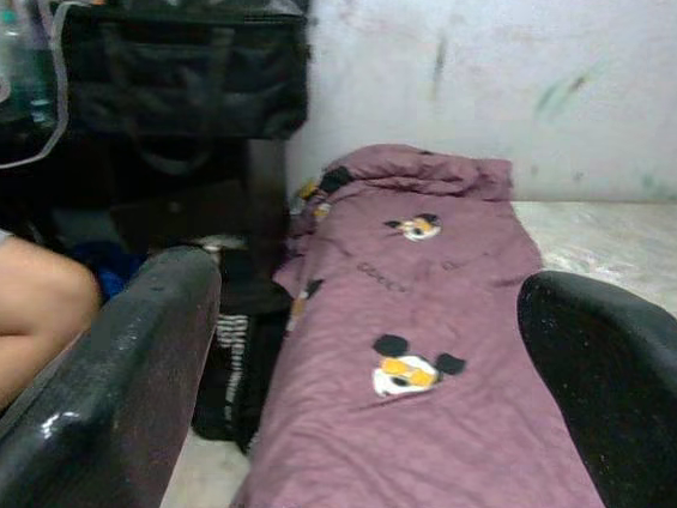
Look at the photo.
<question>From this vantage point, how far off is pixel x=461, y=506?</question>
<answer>0.494 metres</answer>
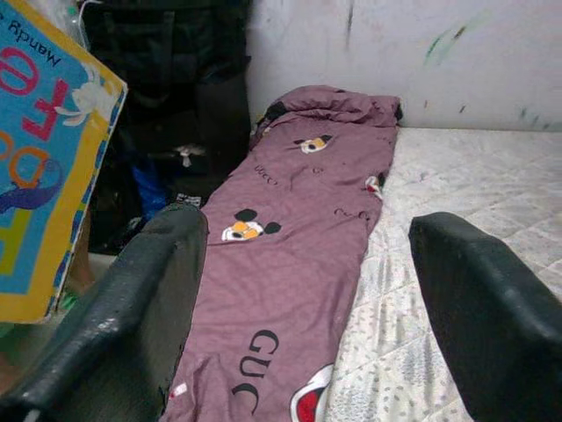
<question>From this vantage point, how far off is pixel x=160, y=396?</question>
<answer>0.071 metres</answer>
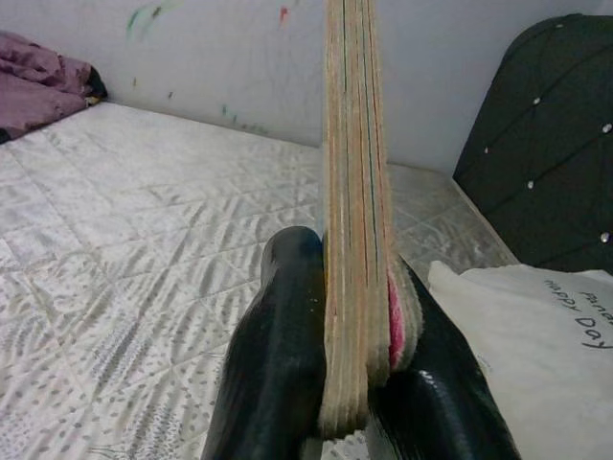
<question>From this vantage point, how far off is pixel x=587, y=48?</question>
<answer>0.914 metres</answer>
